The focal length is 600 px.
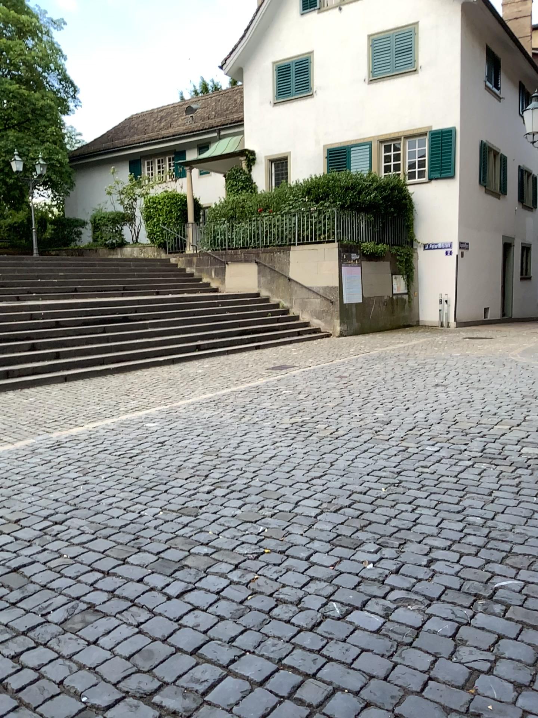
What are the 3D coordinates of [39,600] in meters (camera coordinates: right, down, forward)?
(-1.09, 1.15, 2.81)

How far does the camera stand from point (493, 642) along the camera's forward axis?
231 centimetres

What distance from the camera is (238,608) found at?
2623 millimetres

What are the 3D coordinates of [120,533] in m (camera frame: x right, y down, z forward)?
(-0.88, 1.03, 3.50)

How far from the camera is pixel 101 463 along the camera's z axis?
4.93 metres

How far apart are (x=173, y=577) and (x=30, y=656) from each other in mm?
743

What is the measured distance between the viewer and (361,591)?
106 inches

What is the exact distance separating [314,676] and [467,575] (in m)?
1.02

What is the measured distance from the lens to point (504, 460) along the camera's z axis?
441cm

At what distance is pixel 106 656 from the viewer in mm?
2334

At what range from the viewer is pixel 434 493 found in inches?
151

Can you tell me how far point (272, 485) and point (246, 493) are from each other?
8.7 inches

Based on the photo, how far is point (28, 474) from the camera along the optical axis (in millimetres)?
4734

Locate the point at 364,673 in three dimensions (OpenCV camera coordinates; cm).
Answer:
(34, 115, 216)

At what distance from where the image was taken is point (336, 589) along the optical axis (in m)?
2.74

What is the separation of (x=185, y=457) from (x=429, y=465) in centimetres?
196
